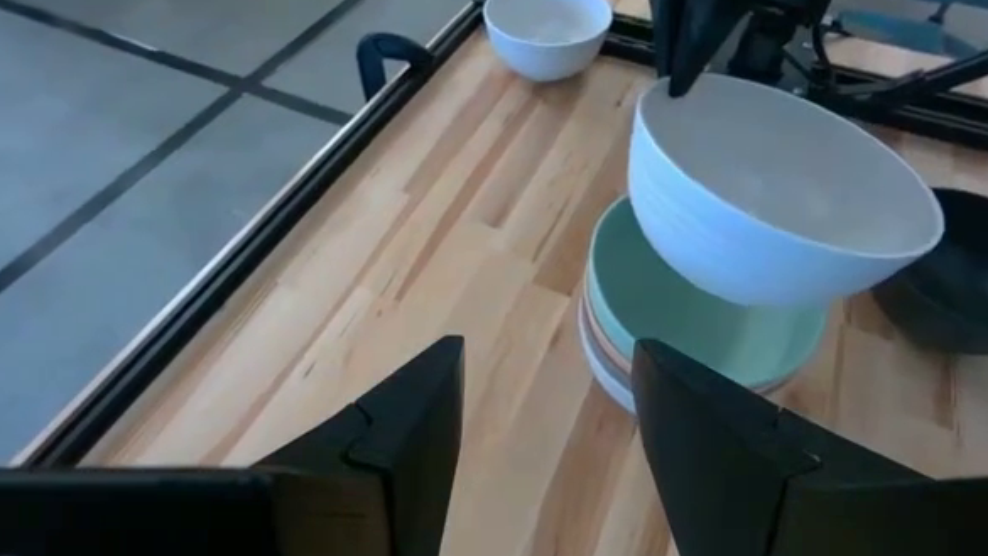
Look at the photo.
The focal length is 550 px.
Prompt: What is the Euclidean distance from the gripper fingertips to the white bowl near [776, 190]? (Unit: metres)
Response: 0.26m

